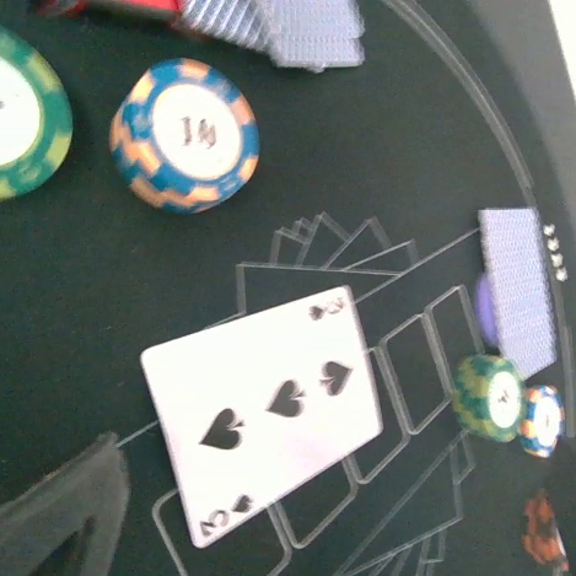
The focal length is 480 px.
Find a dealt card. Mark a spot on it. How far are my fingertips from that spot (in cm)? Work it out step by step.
Where the fingertips would meet: pixel (336, 463), depth ≈ 9.6 cm
Dealt card: pixel (263, 396), depth ≈ 16.0 cm
Forward = object depth - fingertip depth = 16.0 - 9.6 = 6.4 cm
Right of the fingertips ≈ -2.3 cm
Down from the fingertips ≈ 0.0 cm
Total distance = sqrt(forward^2 + right^2 + down^2) = sqrt(6.4^2 + (-2.3)^2 + 0.0^2) = 6.8 cm
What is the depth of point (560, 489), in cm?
8.9
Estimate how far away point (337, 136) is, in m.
0.195
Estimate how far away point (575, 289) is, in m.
0.343
